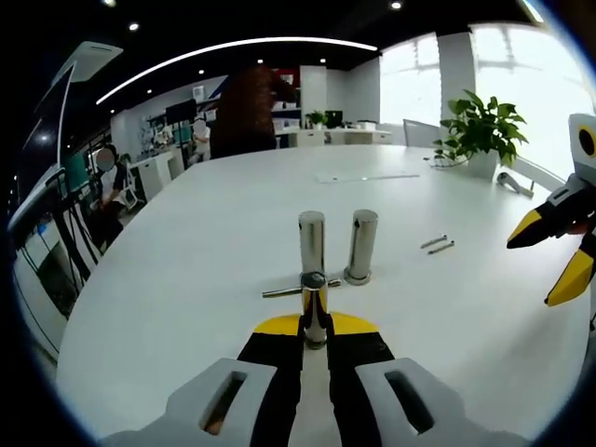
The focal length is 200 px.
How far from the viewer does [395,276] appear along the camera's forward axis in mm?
174

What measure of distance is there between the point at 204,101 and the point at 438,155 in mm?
5327

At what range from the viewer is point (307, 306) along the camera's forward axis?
0.099 meters

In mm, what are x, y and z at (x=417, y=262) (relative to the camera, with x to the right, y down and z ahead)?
(116, 37, 188)

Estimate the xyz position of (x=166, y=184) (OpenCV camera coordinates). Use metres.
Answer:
(-2.324, -0.699, 2.517)

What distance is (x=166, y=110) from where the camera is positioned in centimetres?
238.7

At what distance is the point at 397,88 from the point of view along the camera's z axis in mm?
2869

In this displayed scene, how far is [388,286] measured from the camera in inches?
6.45

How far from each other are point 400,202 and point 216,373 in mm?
349

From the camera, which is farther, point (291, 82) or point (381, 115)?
point (291, 82)

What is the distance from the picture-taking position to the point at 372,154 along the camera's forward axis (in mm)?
746

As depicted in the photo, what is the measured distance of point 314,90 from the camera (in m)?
4.350

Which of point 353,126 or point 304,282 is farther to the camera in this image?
point 353,126

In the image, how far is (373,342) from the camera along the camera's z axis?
72 millimetres

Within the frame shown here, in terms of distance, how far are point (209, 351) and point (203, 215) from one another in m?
0.248

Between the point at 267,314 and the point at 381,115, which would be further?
the point at 381,115

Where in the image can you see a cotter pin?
[281, 293]

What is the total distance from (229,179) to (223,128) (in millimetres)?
674
